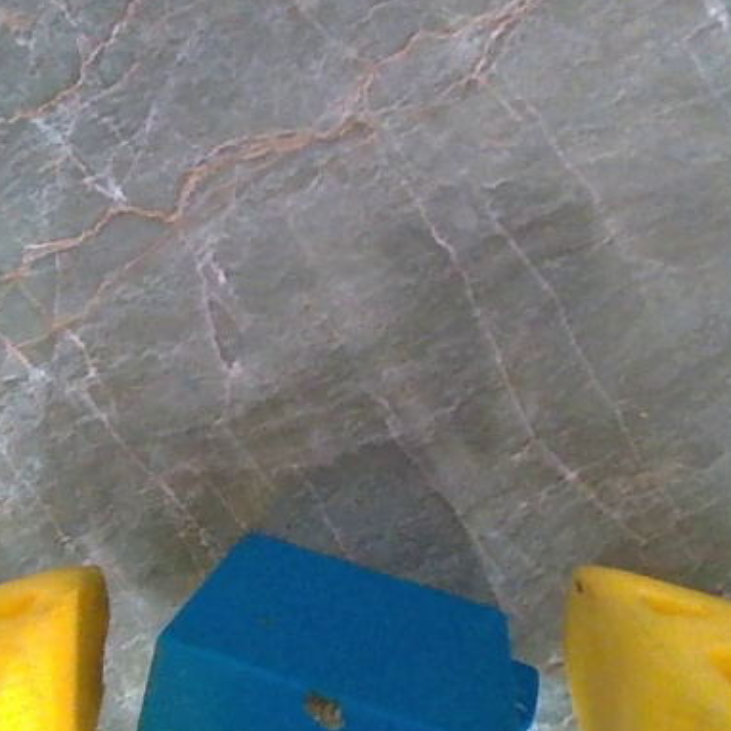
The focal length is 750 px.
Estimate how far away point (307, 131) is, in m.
0.102
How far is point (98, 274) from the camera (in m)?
0.109
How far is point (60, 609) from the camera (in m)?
0.078
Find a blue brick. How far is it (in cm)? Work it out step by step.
Position in the image: (318, 636)
Edges: (154, 661), (519, 661)
Span in pixels = 519 - 154 = 365 px
Real span ≈ 4.2 cm
Depth = focal length · real span / span in pixels = 750 · 4.2 / 365 = 8.6 cm
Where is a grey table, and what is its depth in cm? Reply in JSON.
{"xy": [481, 157], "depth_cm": 9.8}
